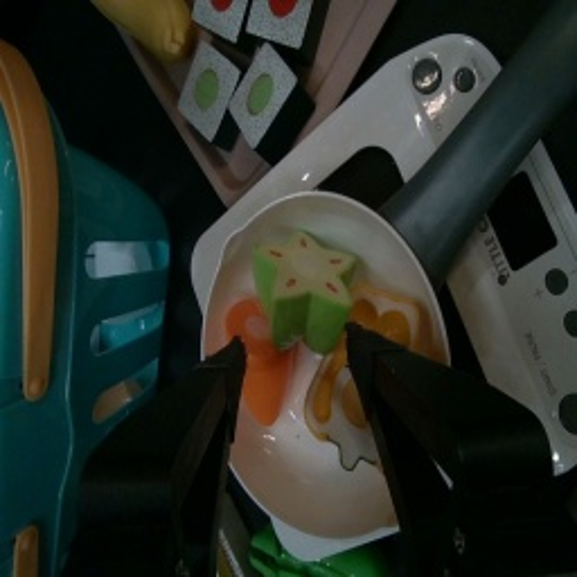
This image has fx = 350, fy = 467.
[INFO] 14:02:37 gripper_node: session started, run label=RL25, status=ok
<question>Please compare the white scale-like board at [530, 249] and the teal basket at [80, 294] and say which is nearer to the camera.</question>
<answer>white scale-like board</answer>
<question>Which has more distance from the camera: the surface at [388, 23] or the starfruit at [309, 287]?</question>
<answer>surface at [388, 23]</answer>
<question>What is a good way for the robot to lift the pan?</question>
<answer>Grip it firmly by its long dark handle and keep it level so the contents don't slide out.</answer>
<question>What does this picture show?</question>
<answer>A dim view from a gripper shows a light-coloured pan holding toy food, with a teal basket on the left, a white toy appliance on the right and toy sushi on a tray above.</answer>
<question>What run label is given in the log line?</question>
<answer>The run label is RL25.</answer>
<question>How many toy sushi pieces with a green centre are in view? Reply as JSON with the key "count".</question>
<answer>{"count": 2}</answer>
